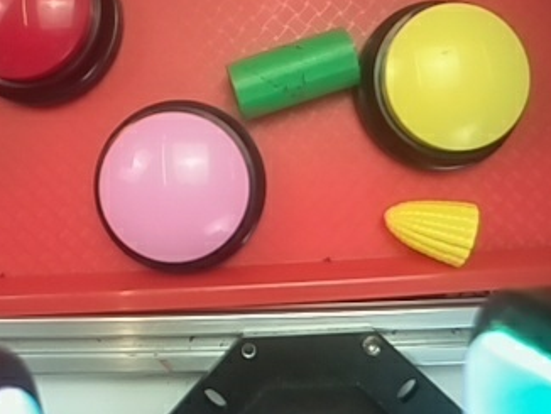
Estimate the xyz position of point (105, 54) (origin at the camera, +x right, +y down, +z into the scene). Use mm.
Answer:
(-89, -79, 285)

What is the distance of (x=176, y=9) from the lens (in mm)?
298

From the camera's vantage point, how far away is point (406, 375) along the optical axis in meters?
0.28

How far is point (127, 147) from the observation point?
0.26 meters

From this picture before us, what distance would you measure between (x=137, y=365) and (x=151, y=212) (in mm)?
87

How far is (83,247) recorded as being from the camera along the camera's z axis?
0.971 feet

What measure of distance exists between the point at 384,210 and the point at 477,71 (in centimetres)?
8.5

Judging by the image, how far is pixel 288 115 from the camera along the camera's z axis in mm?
299

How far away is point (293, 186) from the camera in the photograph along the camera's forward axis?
0.982ft

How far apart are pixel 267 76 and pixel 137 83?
0.08 m

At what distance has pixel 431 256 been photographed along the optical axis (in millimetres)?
287

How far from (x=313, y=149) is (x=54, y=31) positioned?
143 mm

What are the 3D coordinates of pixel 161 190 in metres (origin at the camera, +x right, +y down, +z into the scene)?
(-0.054, -0.008, 0.263)

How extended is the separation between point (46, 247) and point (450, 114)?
0.716 feet

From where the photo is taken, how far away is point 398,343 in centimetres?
29.4

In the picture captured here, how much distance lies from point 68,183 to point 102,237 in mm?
34

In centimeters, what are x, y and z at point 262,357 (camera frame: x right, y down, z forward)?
(-0.6, 7.4, 27.8)

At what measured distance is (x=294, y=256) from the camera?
0.30 metres
